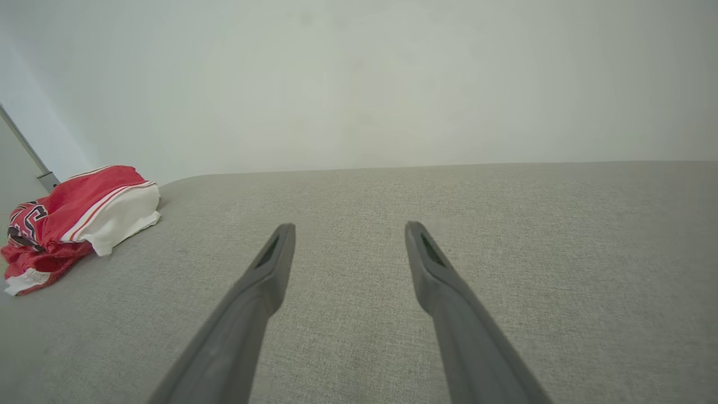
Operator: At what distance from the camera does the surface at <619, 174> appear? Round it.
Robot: 32 centimeters
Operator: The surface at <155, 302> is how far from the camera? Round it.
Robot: 27 centimeters
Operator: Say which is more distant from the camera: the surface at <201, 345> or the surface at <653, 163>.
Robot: the surface at <653, 163>
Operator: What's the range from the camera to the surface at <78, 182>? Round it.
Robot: 42 centimeters
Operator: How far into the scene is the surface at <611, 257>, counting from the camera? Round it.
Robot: 22 centimeters
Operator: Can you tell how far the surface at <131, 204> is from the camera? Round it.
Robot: 41 centimeters
